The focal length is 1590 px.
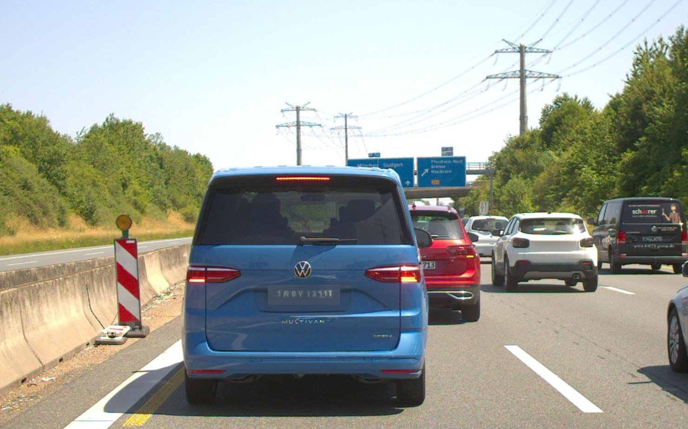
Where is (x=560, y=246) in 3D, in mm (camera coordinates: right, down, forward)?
(4096, 604, 29932)

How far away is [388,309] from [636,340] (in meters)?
7.47

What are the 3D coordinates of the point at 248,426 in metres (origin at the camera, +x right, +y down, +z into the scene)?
(-0.67, 1.50, 11.23)

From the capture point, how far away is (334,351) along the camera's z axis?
11647mm

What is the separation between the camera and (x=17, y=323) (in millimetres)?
14077

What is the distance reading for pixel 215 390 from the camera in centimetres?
1193

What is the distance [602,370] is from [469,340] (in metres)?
3.75

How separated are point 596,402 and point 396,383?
1644 millimetres

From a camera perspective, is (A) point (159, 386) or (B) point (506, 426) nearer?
(B) point (506, 426)

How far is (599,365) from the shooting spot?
51.3 ft

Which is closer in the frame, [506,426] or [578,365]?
[506,426]

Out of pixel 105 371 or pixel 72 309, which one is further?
pixel 72 309

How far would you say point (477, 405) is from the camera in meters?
12.5

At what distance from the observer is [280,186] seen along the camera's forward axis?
464 inches

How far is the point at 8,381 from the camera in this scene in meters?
13.0

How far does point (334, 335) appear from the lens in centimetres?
1166

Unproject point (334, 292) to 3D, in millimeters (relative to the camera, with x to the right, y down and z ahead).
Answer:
(-66, 572, 11647)

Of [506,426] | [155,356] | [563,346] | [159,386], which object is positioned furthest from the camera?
[563,346]

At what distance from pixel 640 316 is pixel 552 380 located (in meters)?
8.76

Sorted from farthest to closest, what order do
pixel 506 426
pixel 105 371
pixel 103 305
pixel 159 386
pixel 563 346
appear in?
pixel 103 305, pixel 563 346, pixel 105 371, pixel 159 386, pixel 506 426

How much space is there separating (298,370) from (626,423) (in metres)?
2.40

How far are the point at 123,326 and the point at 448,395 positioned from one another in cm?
708

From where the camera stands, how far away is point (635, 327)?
68.5 ft
